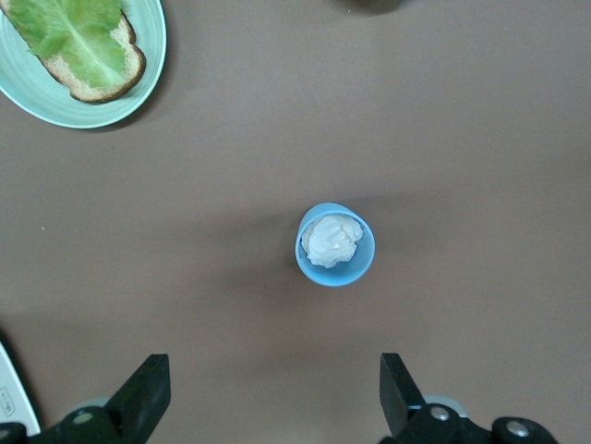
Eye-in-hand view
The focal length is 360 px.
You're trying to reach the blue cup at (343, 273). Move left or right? Right.
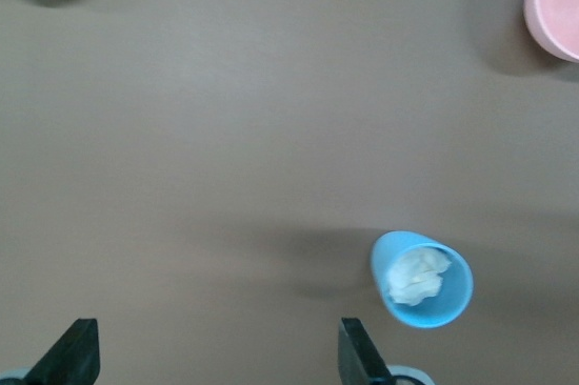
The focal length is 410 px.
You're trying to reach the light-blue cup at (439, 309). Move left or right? Right.
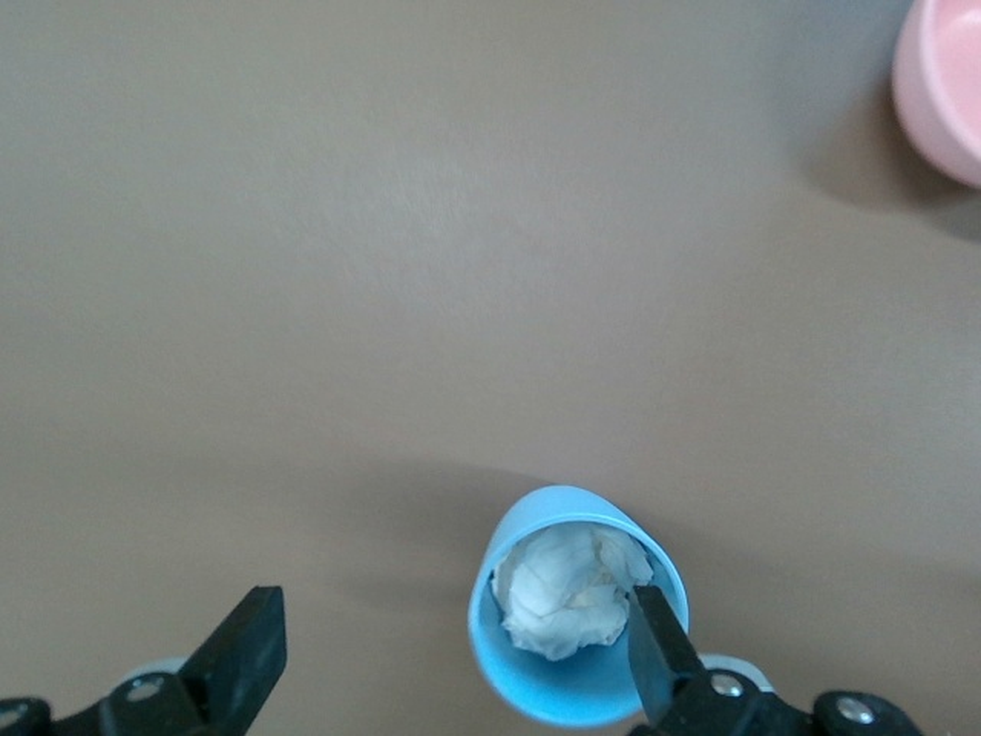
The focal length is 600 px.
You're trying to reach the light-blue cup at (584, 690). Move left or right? Right.
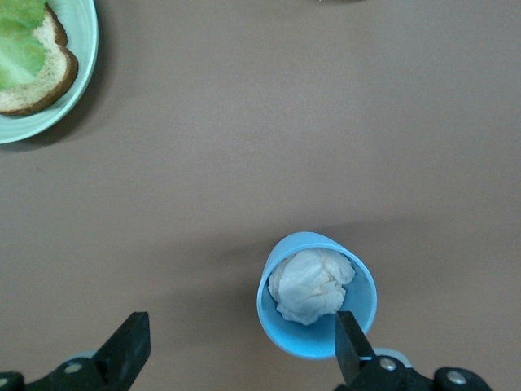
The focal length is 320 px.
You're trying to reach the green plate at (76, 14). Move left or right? Left.
